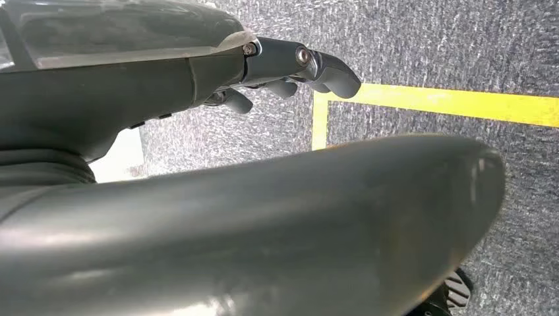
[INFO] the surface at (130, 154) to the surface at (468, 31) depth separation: 50.4 inches
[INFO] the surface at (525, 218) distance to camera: 19.6 inches
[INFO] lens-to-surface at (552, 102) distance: 17.4 inches
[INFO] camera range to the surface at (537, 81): 17.7 inches
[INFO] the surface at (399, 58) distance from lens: 23.1 inches
